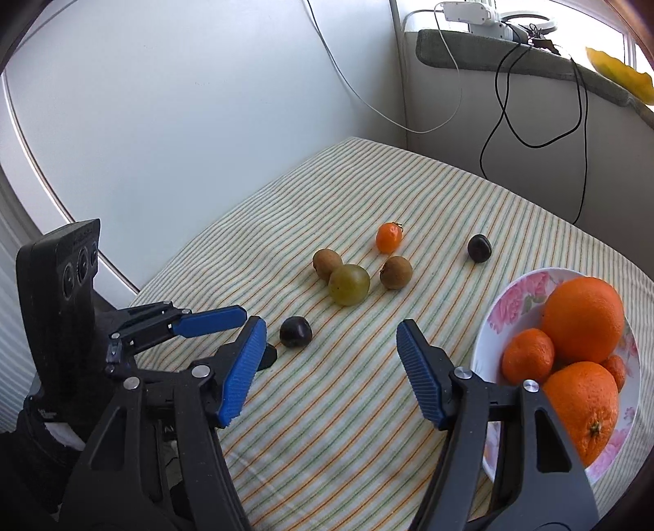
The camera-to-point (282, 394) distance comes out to 15.8 cm.
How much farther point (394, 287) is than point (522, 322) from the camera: 6.0 cm.
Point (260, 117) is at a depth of 28.8 cm.
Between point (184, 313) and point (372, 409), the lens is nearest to point (372, 409).
